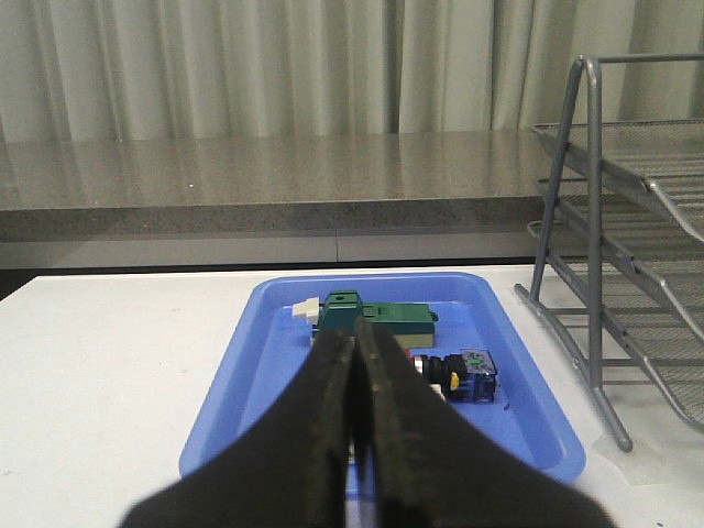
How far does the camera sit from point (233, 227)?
720 mm

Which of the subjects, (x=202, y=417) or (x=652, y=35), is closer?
(x=202, y=417)

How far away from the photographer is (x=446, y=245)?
0.726m

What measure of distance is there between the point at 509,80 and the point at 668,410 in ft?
2.960

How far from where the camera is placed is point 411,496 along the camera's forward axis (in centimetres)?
5.8

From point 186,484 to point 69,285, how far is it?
0.738 m

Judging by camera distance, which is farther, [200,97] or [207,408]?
[200,97]

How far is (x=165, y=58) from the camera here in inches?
49.19

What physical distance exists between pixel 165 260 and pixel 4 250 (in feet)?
0.725

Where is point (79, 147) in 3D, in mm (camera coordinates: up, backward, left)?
(200, -1187, 596)

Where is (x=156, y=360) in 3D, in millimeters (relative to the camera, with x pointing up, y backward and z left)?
(-118, -530, 191)

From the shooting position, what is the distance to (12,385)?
498mm

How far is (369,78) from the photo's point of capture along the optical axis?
1.195 m

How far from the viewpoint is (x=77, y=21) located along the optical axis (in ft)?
3.950

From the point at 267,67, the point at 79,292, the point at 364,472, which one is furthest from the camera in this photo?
the point at 267,67

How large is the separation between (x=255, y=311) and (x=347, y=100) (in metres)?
0.791

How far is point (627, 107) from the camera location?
4.045ft

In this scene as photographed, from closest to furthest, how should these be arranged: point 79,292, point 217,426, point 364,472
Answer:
point 364,472
point 217,426
point 79,292

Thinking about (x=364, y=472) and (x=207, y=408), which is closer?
(x=364, y=472)

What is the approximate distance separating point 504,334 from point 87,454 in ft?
1.159

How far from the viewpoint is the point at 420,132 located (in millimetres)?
1224

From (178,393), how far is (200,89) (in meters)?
0.912

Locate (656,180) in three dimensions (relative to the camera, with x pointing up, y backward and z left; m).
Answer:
(0.038, -0.353, -0.197)
